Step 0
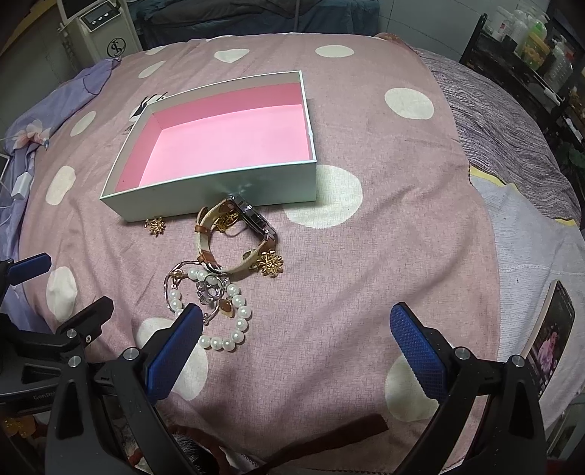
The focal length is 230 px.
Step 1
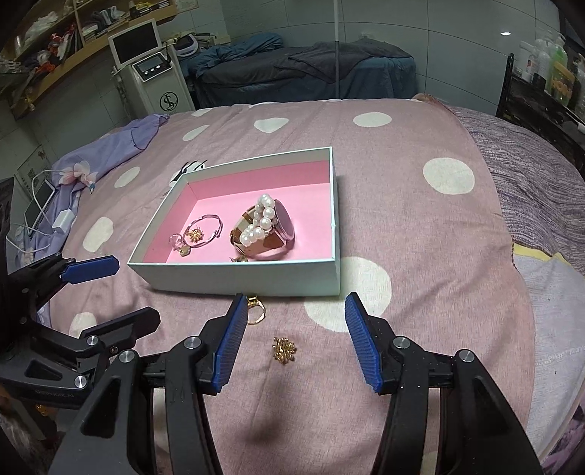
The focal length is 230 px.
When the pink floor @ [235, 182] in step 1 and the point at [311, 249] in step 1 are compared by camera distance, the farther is the pink floor @ [235, 182] in step 1.
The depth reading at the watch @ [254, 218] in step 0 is 0.161m.
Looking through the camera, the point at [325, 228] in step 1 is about 0.227m away.
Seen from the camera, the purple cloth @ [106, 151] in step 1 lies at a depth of 0.478m.
